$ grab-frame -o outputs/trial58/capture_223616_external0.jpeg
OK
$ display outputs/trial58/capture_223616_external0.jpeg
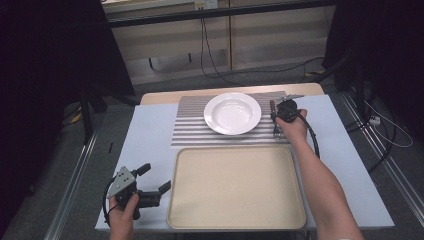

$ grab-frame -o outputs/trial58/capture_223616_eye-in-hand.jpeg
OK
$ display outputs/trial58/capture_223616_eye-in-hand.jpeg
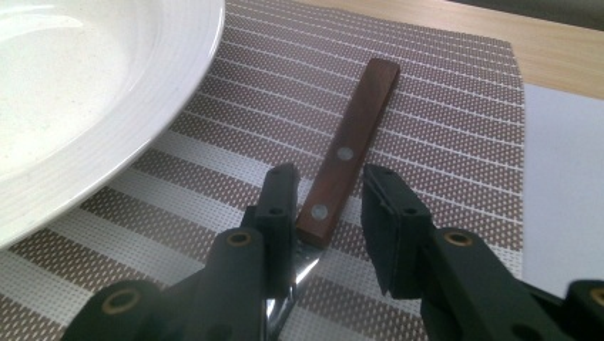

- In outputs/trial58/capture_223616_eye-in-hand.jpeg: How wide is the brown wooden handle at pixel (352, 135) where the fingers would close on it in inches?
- 0.5 inches
